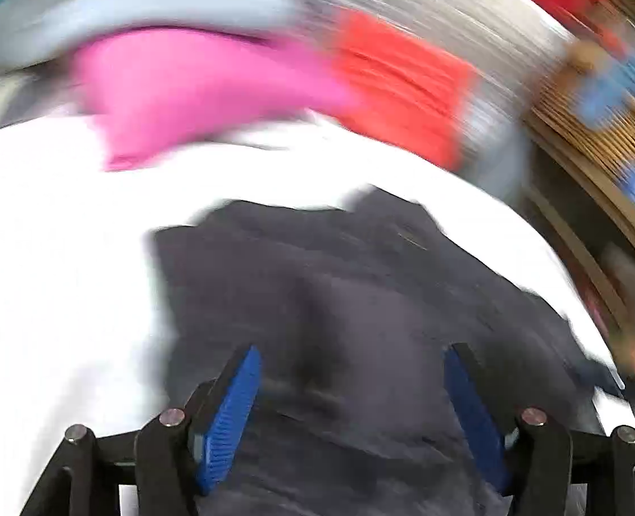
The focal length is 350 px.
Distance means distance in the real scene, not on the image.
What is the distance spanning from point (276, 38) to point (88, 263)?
0.392m

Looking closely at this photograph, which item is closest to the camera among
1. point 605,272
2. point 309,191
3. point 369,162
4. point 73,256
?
point 73,256

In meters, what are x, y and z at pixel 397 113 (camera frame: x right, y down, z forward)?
(0.190, -0.354, 0.781)

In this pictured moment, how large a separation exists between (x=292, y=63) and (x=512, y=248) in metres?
0.533

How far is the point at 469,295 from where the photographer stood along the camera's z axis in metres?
0.396

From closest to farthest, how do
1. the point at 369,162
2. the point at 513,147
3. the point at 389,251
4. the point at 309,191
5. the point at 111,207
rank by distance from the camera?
1. the point at 111,207
2. the point at 389,251
3. the point at 309,191
4. the point at 369,162
5. the point at 513,147

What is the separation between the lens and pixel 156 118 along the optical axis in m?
0.340

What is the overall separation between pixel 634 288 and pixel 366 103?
910 mm

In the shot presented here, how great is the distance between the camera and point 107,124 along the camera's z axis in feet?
1.069

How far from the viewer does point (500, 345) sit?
34.6 cm

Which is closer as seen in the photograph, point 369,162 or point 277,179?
point 277,179

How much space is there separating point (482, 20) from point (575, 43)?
0.925ft

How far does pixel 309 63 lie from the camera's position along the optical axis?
1.545 feet

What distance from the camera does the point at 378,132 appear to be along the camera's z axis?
76.2cm

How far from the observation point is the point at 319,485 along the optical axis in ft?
0.627

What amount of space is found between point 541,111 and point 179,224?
0.941m

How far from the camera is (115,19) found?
30.5cm

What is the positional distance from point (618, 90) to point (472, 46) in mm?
461

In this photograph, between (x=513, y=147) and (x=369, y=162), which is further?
(x=513, y=147)

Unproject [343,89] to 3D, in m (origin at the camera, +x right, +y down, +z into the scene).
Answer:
(0.038, -0.273, 0.515)

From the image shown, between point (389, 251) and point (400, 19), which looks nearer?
point (389, 251)

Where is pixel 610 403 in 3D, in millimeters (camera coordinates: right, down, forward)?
(489, 252, 393)

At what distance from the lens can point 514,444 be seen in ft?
0.206
